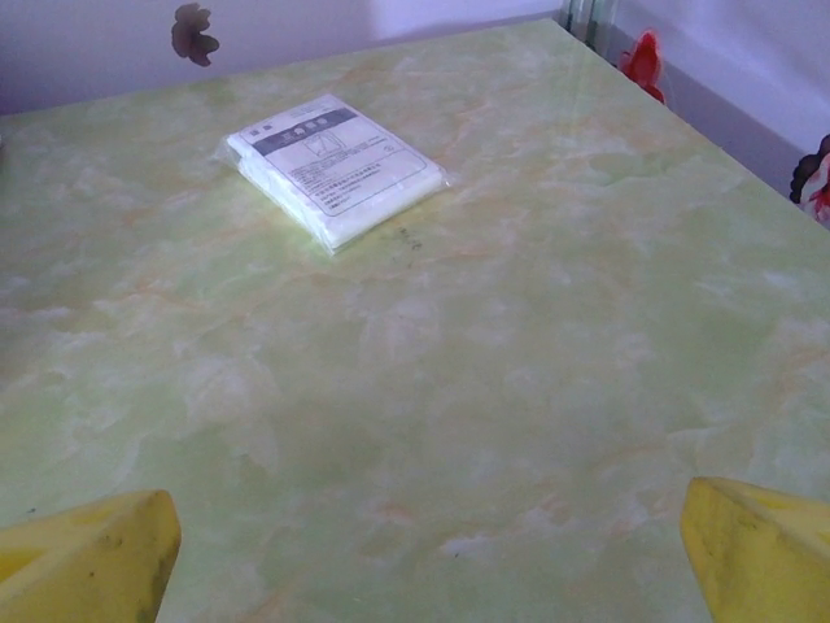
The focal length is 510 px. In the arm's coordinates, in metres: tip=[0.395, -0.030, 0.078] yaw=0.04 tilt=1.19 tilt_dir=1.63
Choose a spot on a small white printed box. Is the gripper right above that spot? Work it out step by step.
Small white printed box: pixel (335, 166)
Going straight down, the gripper lands at: (440, 602)
Error right in the picture ≈ -0.044 m
Error up in the picture ≈ 0.185 m
Picture right, in the arm's axes = (cos(yaw), sin(yaw)) = (cos(0.04), sin(0.04)) = (0.999, 0.040)
Picture up, in the arm's axes = (-sin(yaw), cos(yaw)) = (-0.040, 0.999)
Move = error right × picture right + error up × picture up = -0.044 × (0.999, 0.040) + 0.185 × (-0.040, 0.999) = (-0.051, 0.183) m
Goal = tip + move = (0.395, -0.030) + (-0.051, 0.183) = (0.344, 0.153) m
Distance to move = √((-0.051)² + 0.183²) = 0.190 m
Lined up (within 0.02 m)? 0.190 ≥ 0.02, so no
